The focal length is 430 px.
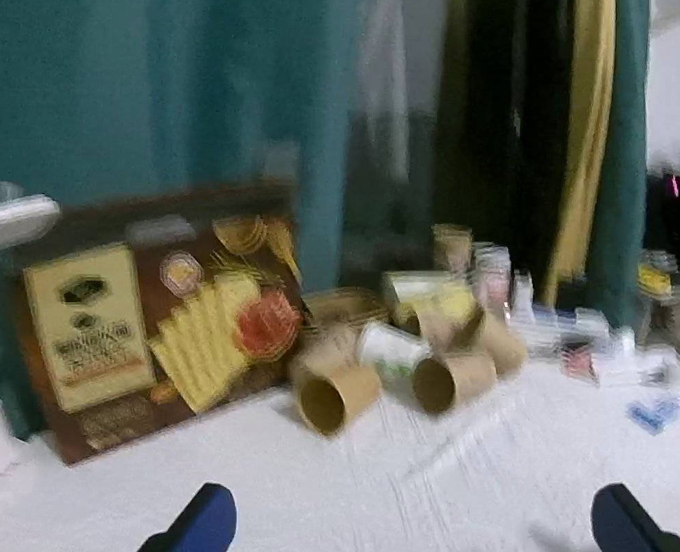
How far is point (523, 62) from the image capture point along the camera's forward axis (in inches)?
42.76

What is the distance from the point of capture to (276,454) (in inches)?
15.87

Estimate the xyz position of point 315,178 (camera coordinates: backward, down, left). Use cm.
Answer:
(-57.9, -13.5, 3.7)

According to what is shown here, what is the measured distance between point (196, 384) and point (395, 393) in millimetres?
243

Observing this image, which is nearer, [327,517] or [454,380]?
[327,517]

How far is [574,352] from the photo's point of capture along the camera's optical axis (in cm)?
57.3

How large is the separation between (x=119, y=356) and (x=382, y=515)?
300mm

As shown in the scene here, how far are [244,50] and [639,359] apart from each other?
729 mm

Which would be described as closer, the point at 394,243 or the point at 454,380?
the point at 454,380

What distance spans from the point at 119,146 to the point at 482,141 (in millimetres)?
1072

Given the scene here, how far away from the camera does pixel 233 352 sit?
471 millimetres

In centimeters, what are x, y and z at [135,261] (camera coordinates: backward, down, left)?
(-38.4, -2.3, 20.1)

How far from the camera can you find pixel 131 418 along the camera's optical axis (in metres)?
0.404

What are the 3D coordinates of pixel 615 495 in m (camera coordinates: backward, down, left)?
(-0.075, 0.050, -0.065)

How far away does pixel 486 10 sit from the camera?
112.3cm

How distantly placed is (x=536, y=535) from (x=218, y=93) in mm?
615

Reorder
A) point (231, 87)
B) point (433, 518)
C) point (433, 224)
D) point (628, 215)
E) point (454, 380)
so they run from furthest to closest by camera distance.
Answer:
point (433, 224) > point (628, 215) > point (231, 87) > point (454, 380) > point (433, 518)

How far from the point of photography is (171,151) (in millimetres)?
515

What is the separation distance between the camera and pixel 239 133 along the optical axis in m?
0.541

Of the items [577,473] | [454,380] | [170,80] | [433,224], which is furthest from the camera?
[433,224]

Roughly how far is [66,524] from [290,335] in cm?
34.0

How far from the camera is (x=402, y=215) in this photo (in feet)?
4.809

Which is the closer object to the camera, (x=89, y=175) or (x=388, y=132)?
(x=89, y=175)
